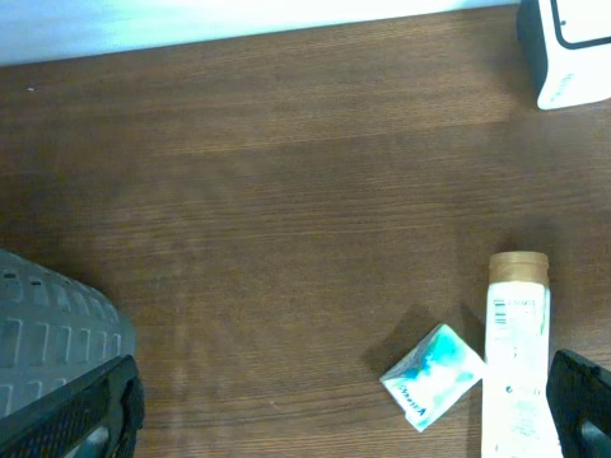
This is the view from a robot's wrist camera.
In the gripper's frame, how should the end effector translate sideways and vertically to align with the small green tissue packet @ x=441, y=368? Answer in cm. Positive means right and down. (8, 18)
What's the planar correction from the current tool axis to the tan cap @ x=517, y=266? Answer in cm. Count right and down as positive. (14, 11)
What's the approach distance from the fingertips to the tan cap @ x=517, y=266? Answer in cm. 23
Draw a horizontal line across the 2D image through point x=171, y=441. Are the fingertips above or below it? above
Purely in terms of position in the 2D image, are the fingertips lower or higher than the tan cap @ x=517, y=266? lower
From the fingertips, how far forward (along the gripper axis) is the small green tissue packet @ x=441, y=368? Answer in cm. 18
